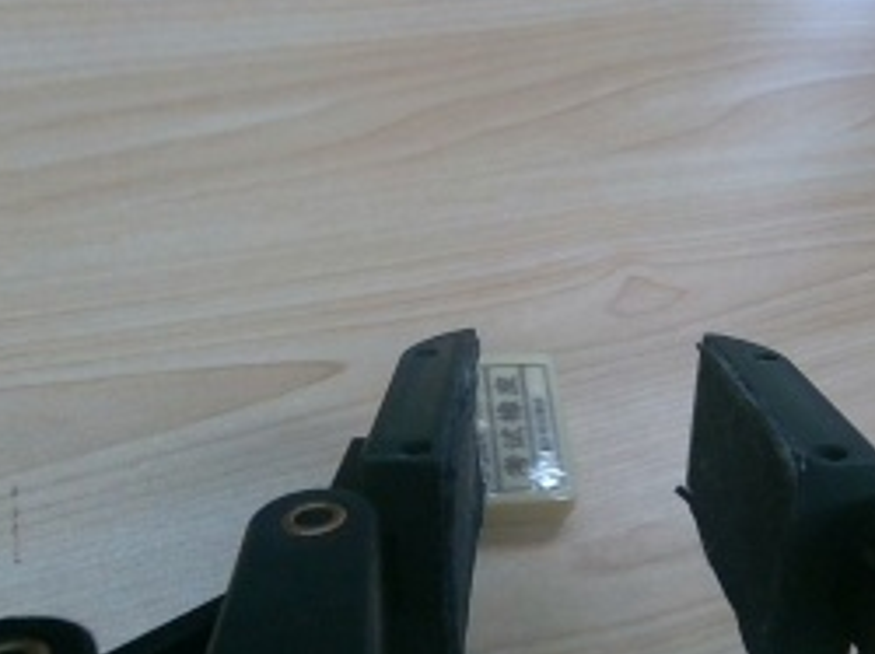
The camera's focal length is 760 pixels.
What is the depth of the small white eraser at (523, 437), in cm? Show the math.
Physical size ≈ 3.3 cm
Edges: (511, 353), (534, 512)
Size in the image = √((534 − 511)² + (512 − 353)²) = 161 px
Depth = focal length × physical size / size in the image = 760 × 3.3 / 161 = 15.6 cm
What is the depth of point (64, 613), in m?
0.129
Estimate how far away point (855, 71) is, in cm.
25.1
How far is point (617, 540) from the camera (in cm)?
15.1
